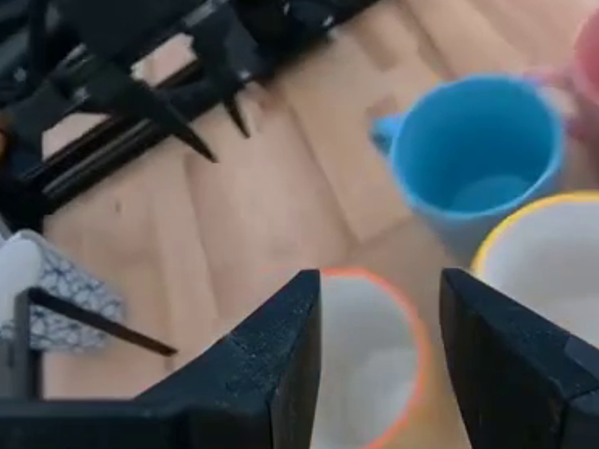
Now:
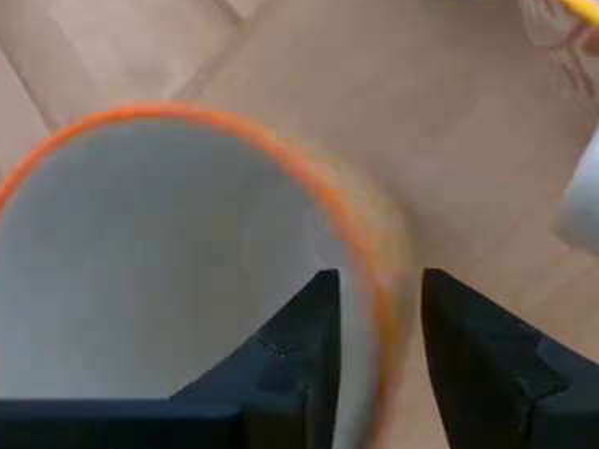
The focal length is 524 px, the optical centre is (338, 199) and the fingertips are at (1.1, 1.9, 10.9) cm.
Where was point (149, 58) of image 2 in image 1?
[287, 239]
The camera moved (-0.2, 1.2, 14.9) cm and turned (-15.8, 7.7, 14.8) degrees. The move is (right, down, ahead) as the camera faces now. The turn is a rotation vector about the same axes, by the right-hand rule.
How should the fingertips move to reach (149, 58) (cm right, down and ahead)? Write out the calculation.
In image 1: (287, 239)
Lens distortion: small
Corrected for the turn = (287, 239) rotated by (15.8, -7.7, -14.8) degrees = (207, 115)
Shift in x = 207 - 149 = 58 px
Pixels from centre = 207 - 338 = -131 px
Depth = (focal length * move right - pixels from centre * move ahead) / shift = (524 * (-0.2) - (-131) * 14.9) / 58 = (-104.8 - (-1951.9)) / 58 = 1847.1 / 58 = 31.8 cm
Right of the camera = (x - centre x) * depth / focal length = (149 - 338) * 31.8 / 524 = -11.5 cm
Down from the camera = (y - centre y) * depth / focal length = (58 - 199) * 31.8 / 524 = -8.6 cm
Offset = (right, down, depth) - fingertips = (-11.5, -8.6, 31.8) - (1.1, 1.9, 10.9) = (-12.6, -10.5, 20.9) cm
Would closing now pinch that exact spot? no
